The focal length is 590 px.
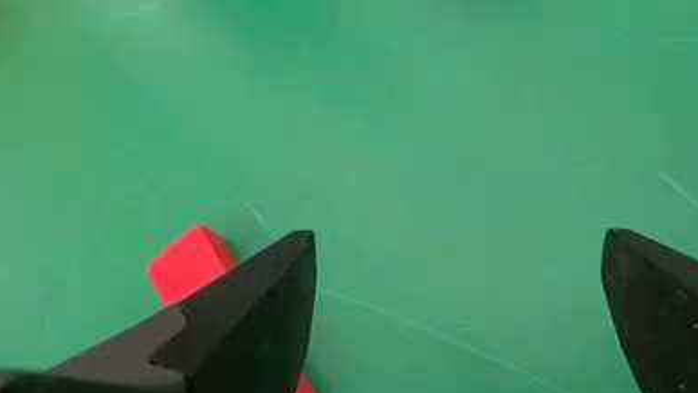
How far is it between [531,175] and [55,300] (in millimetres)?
193

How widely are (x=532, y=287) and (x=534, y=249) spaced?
0.038 ft

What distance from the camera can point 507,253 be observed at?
181 millimetres

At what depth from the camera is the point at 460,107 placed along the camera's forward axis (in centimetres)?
20.5

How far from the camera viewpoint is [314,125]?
0.227 meters

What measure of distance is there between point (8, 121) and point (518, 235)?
0.838 feet

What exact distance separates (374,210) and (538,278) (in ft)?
0.198

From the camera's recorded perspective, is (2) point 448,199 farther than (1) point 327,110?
No

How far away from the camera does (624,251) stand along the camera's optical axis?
93 millimetres

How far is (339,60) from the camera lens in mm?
234

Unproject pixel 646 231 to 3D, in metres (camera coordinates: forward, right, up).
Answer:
(0.166, 0.088, -0.011)

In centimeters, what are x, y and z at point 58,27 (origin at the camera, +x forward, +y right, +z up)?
(31.3, -15.2, 8.9)

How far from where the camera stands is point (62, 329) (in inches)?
9.44

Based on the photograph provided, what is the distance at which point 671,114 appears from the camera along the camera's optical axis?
0.572ft

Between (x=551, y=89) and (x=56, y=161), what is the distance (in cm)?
21.9

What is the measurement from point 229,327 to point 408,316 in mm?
123

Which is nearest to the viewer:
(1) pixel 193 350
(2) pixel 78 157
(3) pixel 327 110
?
(1) pixel 193 350

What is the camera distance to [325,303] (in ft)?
0.655

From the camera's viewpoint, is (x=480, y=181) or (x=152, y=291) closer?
(x=480, y=181)

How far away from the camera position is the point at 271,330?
83 millimetres

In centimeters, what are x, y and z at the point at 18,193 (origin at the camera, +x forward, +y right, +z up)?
(27.7, -14.9, 0.2)

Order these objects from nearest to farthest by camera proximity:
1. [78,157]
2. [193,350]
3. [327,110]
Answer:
[193,350] < [327,110] < [78,157]
